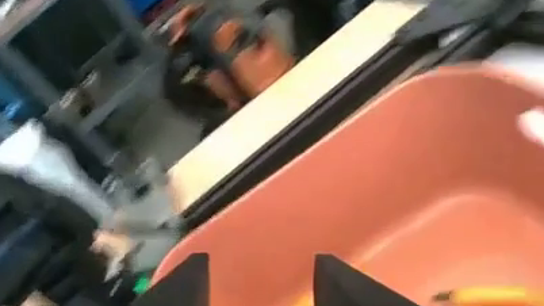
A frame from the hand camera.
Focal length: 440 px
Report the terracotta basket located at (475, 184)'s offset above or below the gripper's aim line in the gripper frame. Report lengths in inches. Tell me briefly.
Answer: The gripper should go 1.0 inches down.
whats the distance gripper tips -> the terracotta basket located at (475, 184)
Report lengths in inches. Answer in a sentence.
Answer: The distance from the fingertips to the terracotta basket is 7.5 inches.
